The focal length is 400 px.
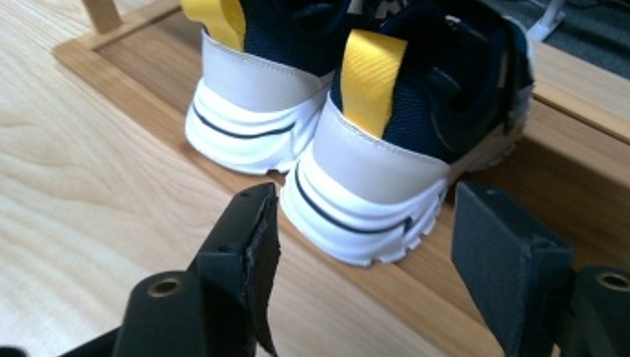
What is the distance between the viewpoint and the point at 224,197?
0.242 metres

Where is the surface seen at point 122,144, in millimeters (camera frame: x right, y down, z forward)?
(-126, -22, 266)

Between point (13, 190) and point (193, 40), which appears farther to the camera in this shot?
point (193, 40)

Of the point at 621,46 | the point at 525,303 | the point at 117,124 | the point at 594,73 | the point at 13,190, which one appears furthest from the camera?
the point at 621,46

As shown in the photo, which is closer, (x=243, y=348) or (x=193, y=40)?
(x=243, y=348)

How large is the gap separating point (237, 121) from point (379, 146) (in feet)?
0.290

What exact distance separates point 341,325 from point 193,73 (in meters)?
0.214

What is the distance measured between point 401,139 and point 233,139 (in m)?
0.101

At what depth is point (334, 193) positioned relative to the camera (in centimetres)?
18.9

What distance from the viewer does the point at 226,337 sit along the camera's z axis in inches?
2.94

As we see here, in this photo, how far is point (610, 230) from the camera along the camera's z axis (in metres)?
0.231

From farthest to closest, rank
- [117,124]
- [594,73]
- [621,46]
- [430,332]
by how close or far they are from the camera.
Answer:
[621,46], [594,73], [117,124], [430,332]

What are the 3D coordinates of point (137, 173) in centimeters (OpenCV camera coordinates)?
(-11.0, -0.3, 25.2)

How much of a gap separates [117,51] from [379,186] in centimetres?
24.8

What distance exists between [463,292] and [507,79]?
11.1 cm

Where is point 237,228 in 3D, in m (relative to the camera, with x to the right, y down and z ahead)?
(-0.015, 0.010, 0.080)

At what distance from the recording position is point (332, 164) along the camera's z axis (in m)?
0.185

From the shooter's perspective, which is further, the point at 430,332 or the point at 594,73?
the point at 594,73

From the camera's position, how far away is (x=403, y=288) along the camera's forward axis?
0.201 metres

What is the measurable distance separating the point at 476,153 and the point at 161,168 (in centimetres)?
18.9

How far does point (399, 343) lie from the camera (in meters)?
0.193

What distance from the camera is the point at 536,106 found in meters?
0.295

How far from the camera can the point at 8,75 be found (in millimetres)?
302
